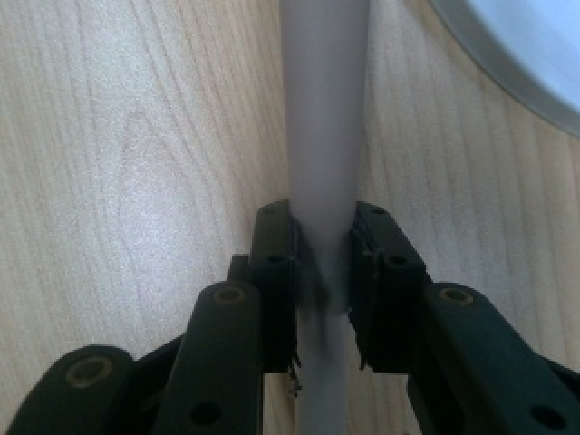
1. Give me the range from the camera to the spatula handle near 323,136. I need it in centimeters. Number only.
7.5
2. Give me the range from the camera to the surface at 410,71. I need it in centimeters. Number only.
10.6
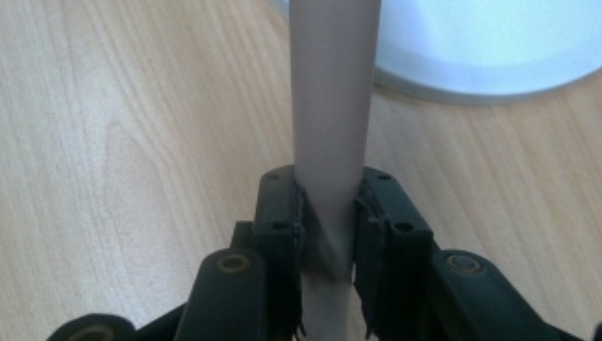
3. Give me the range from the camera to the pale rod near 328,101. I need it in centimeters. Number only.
7.5
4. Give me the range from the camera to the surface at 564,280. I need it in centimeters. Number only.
16.9
